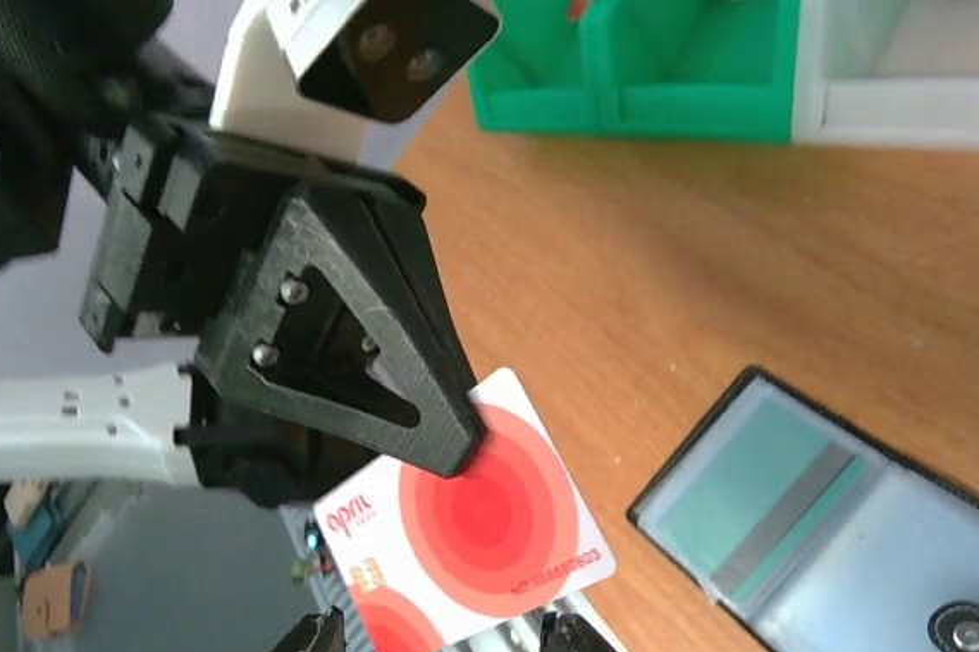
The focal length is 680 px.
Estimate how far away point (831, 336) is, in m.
0.328
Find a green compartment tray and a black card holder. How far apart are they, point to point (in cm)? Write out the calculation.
Green compartment tray: at (701, 69), depth: about 42.6 cm
Black card holder: at (849, 554), depth: about 28.7 cm
Offset in the image plane: about 27.8 cm
Depth offset = 42.6 - 28.7 = 13.9 cm
Straight-line distance = sqrt(offset in the image plane^2 + depth offset^2) = sqrt(27.8^2 + 13.9^2) = 31.1 cm
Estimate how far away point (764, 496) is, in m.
0.315
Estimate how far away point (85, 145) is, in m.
0.216
